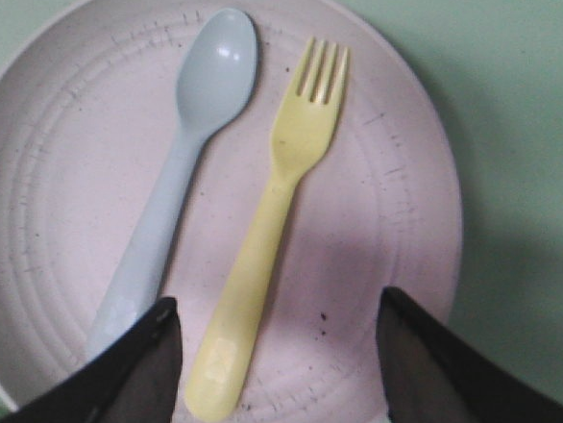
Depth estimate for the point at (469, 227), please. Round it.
The point at (469, 227) is at a depth of 0.20 m.
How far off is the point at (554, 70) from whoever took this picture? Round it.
The depth at the point at (554, 70) is 0.20 m.
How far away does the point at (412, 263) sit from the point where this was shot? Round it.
The distance from the camera to the point at (412, 263) is 0.19 m.
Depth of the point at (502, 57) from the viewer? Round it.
From where the picture was taken, the point at (502, 57) is about 0.20 m away.
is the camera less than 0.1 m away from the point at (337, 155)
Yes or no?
no
